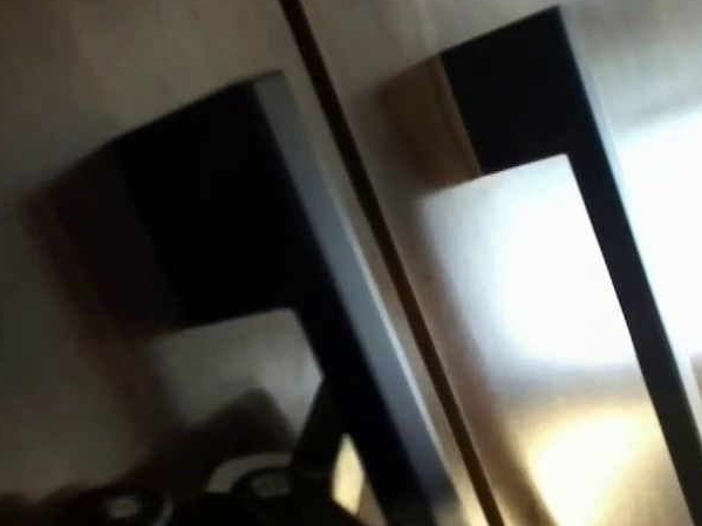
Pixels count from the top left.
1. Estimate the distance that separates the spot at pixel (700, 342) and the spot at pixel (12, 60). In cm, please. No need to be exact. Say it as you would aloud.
Twenty-seven centimetres.
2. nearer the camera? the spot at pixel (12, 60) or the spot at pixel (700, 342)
The spot at pixel (12, 60).
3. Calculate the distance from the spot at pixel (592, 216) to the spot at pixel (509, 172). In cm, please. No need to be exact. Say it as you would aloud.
Three centimetres.
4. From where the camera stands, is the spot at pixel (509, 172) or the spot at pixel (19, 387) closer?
The spot at pixel (19, 387).
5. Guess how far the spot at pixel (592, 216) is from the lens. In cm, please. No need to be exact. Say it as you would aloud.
Twenty-one centimetres.
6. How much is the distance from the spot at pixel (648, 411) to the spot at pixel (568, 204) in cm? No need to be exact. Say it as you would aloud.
Eight centimetres.
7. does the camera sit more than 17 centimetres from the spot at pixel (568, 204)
Yep.
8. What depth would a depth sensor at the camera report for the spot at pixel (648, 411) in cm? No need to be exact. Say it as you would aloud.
Twenty-eight centimetres.
